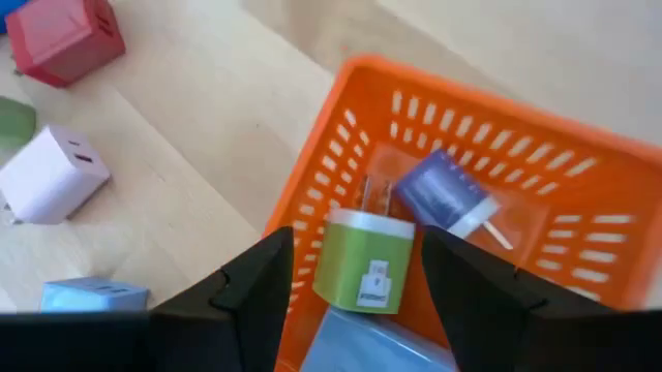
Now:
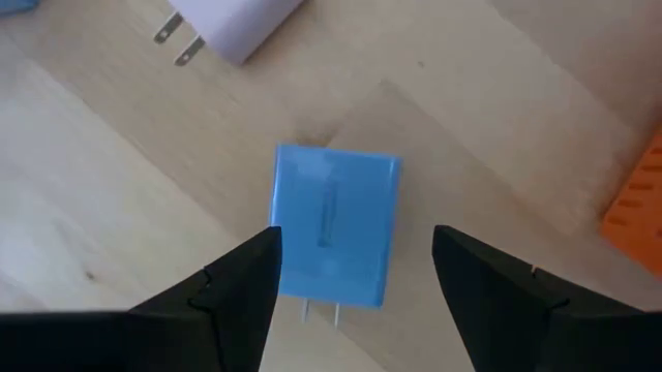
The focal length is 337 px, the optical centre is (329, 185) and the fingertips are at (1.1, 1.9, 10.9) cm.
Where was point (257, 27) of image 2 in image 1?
[61, 202]
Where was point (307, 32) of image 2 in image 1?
[109, 201]
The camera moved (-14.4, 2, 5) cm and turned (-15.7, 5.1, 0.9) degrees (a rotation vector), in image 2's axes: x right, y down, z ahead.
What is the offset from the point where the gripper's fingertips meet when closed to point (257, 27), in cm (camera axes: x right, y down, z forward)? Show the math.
Same point in image 1: (61, 202)
Lens distortion: small
Without the rotation = (61, 202) rotated by (15.7, -5.1, -0.9) degrees = (0, 111)
Parallax in x = 0 - 257 = -257 px
Pixels from centre = 0 - 329 = -329 px
Depth = (focal length * move right - pixels from centre * move ahead) / parallax = (337 * (-14.4) - (-329) * 5) / (-257) = (-4852.8 - (-1645)) / (-257) = -3207.8 / (-257) = 12.5 cm
Right of the camera = (x - centre x) * depth / focal length = (257 - 329) * 12.5 / 337 = -2.7 cm
Down from the camera = (y - centre y) * depth / focal length = (27 - 185) * 12.5 / 337 = -5.9 cm
From the fingertips = (right, down, depth) - fingertips = (-2.7, -5.9, 12.5) - (1.1, 1.9, 10.9) = (-3.8, -7.8, 1.6) cm
Between the fingers? no
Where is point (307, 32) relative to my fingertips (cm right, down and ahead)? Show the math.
Same point in image 1: (109, 201)
Lens distortion: small
Without the rotation = (109, 201) rotated by (15.7, -5.1, -0.9) degrees = (57, 109)
Parallax in x = 57 - 307 = -250 px
Pixels from centre = 57 - 329 = -272 px
Depth = (focal length * move right - pixels from centre * move ahead) / parallax = (337 * (-14.4) - (-272) * 5) / (-250) = (-4852.8 - (-1360)) / (-250) = -3492.8 / (-250) = 14.0 cm
Right of the camera = (x - centre x) * depth / focal length = (307 - 329) * 14.0 / 337 = -0.9 cm
Down from the camera = (y - centre y) * depth / focal length = (32 - 185) * 14.0 / 337 = -6.4 cm
From the fingertips = (right, down, depth) - fingertips = (-0.9, -6.4, 14.0) - (1.1, 1.9, 10.9) = (-2.0, -8.3, 3.1) cm
Between the fingers? no
